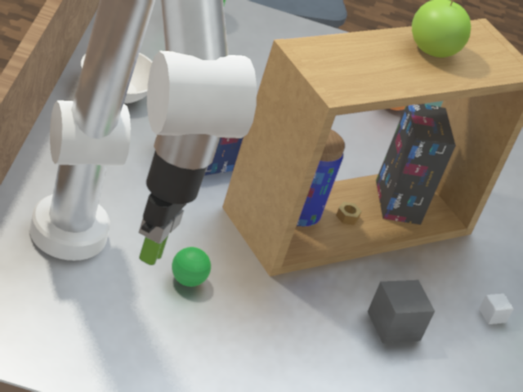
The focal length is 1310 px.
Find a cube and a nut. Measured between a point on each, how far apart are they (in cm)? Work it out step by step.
Cube: at (496, 309), depth ≈ 191.0 cm
Nut: at (348, 213), depth ≈ 199.1 cm
Difference across the image ≈ 25.2 cm
Depth difference = 199.1 - 191.0 = 8.1 cm
Distance = √(difference across the image² + depth difference²) = √(25.2² + 8.1²) = 26.5 cm
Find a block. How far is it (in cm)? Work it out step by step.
Position in the image: (400, 311)
Edge pixels: (398, 281), (402, 341)
Size in the image = √((402 - 398)² + (341 - 281)²) = 60 px
Physical size ≈ 8.5 cm
Distance = focal length · physical size / size in the image = 1310 · 8.5 / 60 = 185.6 cm
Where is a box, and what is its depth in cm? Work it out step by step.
Position in the image: (414, 163)
Edge pixels: (392, 219), (437, 107)
Size in the image = √((437 - 392)² + (219 - 107)²) = 121 px
Physical size ≈ 18.7 cm
Distance = focal length · physical size / size in the image = 1310 · 18.7 / 121 = 202.5 cm
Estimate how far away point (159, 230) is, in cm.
138.6
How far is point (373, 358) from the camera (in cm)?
181.4
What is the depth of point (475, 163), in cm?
202.5
